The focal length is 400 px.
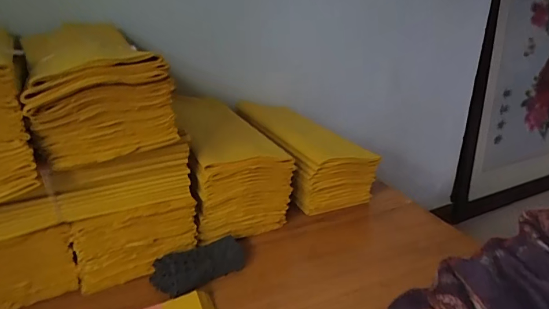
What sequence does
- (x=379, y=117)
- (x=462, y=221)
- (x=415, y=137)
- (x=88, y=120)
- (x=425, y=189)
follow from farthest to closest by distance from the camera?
(x=462, y=221)
(x=425, y=189)
(x=415, y=137)
(x=379, y=117)
(x=88, y=120)

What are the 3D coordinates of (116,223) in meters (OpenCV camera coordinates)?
(-0.186, 0.081, 0.466)

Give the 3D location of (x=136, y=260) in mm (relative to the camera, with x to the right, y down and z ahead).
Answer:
(-170, 131, 489)

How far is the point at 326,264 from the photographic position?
522mm

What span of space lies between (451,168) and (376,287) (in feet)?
3.182

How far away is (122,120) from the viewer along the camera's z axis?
0.416 meters

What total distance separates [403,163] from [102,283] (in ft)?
3.223

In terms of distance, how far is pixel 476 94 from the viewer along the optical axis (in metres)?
1.285

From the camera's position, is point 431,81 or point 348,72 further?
point 431,81

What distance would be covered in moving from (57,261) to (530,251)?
18.28 inches

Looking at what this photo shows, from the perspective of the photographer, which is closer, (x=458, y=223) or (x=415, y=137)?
(x=415, y=137)

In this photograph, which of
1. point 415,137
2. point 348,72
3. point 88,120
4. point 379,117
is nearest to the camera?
point 88,120

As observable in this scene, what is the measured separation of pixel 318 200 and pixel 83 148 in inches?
13.70

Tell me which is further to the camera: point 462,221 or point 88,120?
point 462,221

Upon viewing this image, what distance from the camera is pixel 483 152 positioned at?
1439 mm

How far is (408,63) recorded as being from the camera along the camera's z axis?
948 mm

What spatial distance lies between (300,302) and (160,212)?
0.650ft

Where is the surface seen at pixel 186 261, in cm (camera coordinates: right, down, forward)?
(-10.6, 13.0, 48.0)

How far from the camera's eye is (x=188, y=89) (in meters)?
0.794

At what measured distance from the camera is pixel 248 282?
0.483 metres

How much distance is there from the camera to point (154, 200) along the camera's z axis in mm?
492

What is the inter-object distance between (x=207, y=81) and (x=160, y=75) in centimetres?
31.8

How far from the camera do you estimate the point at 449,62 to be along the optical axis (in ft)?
3.619
